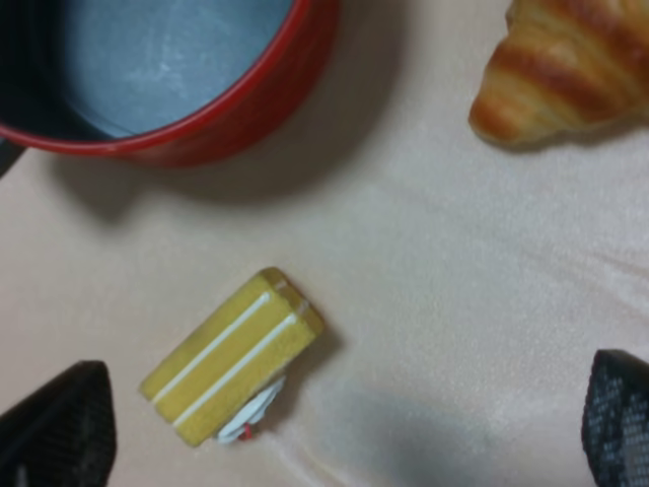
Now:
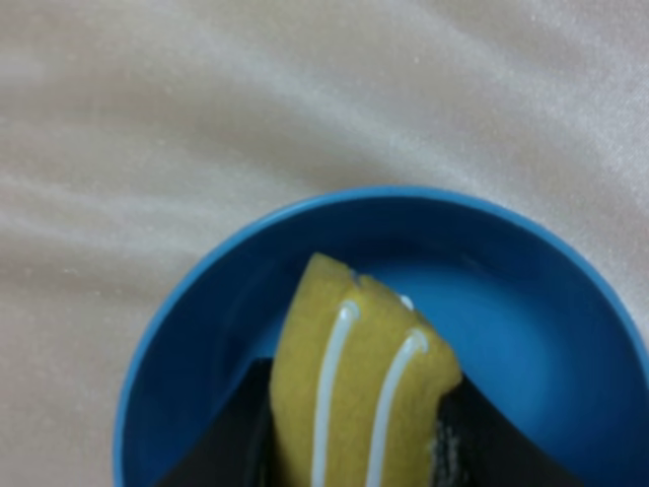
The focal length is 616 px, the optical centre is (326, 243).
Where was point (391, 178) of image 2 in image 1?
out of view
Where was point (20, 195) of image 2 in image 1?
out of view
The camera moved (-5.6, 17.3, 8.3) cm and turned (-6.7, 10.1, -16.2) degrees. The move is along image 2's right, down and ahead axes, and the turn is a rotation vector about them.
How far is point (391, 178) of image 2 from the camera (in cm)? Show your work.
Same point in image 1: out of view, so can't triangulate
Depth ≈ 17.7 cm
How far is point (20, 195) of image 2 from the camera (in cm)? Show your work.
Same point in image 1: out of view, so can't triangulate
Depth ≈ 17.7 cm
